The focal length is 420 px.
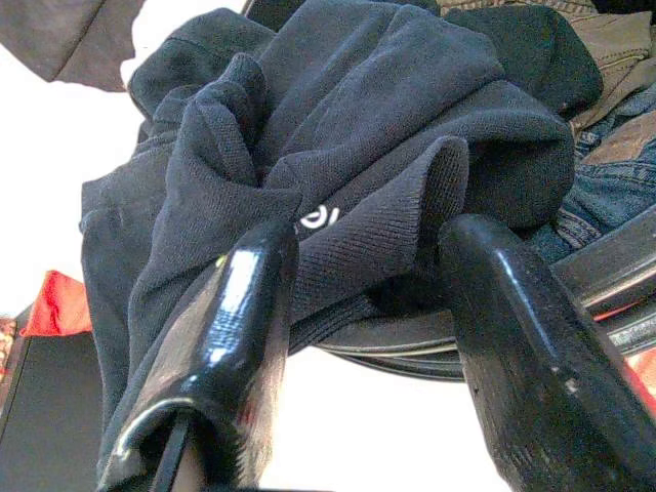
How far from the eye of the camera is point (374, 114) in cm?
14.1

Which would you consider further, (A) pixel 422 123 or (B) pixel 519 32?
(B) pixel 519 32

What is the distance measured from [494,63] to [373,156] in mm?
58

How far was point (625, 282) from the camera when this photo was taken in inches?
3.62

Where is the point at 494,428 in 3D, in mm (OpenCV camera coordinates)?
(28, 32, 72)

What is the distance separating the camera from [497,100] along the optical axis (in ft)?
0.449

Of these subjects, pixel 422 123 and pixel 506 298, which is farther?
pixel 422 123

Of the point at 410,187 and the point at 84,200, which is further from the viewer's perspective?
the point at 84,200

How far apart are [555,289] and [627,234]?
1.80 inches

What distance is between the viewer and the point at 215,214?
0.465 ft

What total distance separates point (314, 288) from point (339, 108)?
72 mm

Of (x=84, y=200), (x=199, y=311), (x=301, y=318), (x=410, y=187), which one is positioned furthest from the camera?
(x=84, y=200)

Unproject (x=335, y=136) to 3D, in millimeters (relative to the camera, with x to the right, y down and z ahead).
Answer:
(2, -37, 149)

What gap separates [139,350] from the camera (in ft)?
0.473

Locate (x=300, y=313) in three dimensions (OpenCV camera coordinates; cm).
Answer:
(-0.8, 2.1, 11.9)

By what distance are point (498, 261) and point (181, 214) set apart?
0.363ft

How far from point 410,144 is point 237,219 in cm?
6.2

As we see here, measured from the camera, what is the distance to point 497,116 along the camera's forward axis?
5.00 inches

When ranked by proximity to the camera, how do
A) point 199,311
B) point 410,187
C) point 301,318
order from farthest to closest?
point 301,318
point 410,187
point 199,311

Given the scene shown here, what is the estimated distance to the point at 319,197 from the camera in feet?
0.446

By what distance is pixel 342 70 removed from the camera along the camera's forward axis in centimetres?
17.7

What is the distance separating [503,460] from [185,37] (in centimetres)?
23.3

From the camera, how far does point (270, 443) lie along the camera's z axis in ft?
0.218
